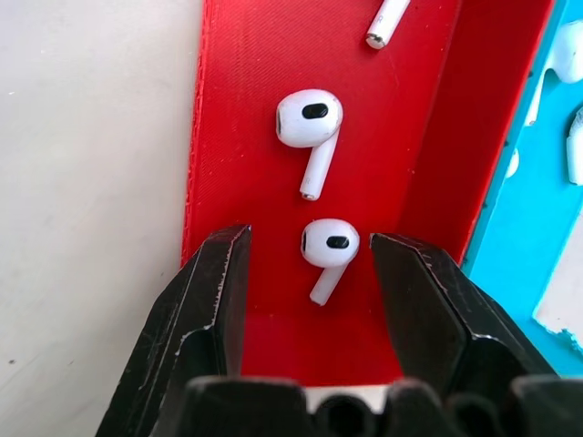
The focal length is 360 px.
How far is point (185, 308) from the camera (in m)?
0.065
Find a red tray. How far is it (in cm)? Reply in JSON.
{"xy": [430, 102], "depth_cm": 10.8}
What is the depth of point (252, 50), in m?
0.094
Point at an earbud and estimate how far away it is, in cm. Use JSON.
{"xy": [311, 113], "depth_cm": 9.1}
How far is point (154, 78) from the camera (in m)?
0.095
